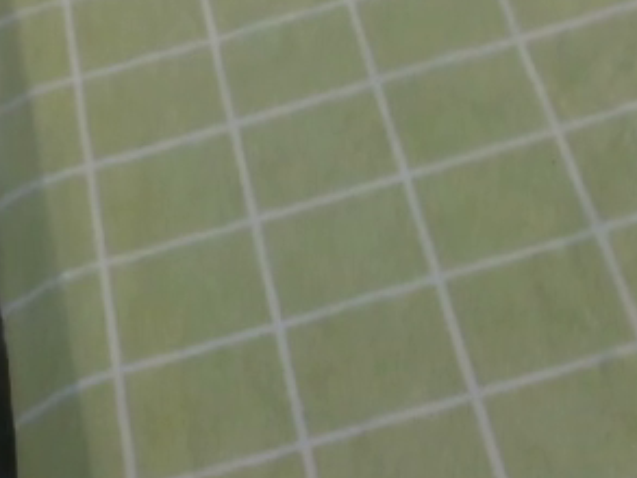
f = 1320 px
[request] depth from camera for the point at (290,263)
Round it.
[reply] Approx. 0.41m
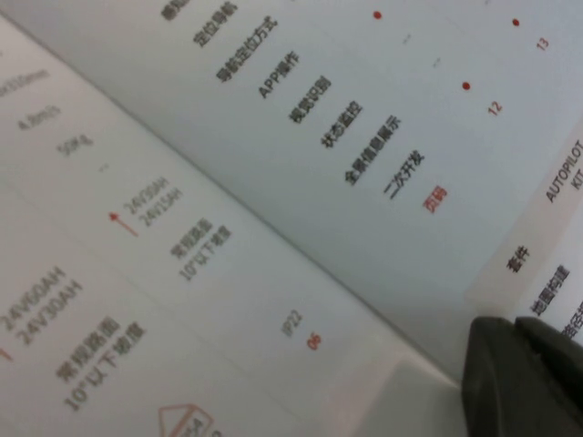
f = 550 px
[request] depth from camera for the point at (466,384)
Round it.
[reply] Approx. 0.11m
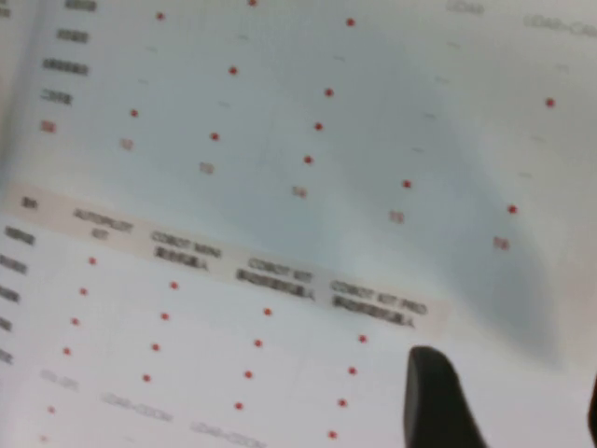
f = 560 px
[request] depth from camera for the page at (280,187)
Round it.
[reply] Approx. 0.16m
